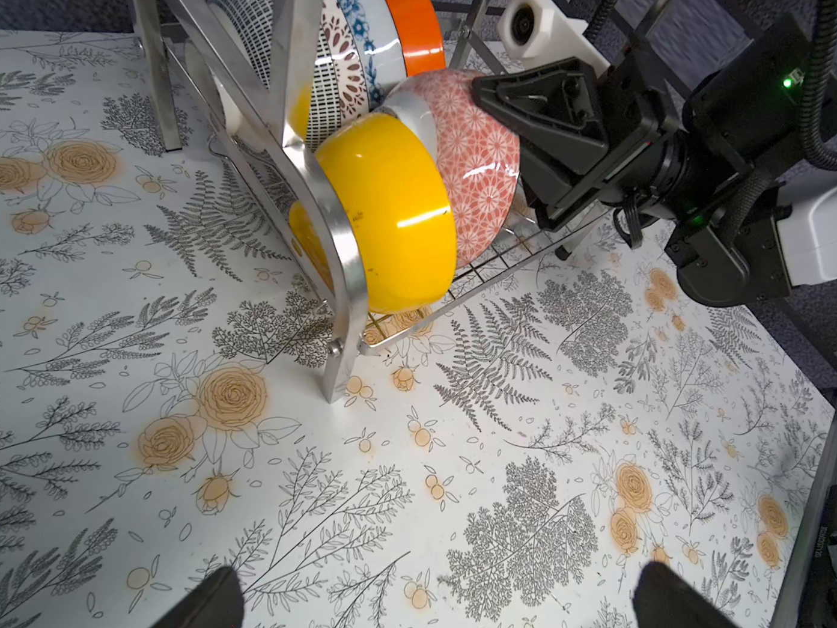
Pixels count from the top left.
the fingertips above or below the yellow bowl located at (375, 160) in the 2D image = below
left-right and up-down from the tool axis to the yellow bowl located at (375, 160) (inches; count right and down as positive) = [-1.2, -3.0]
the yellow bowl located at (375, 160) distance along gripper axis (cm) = 16.4
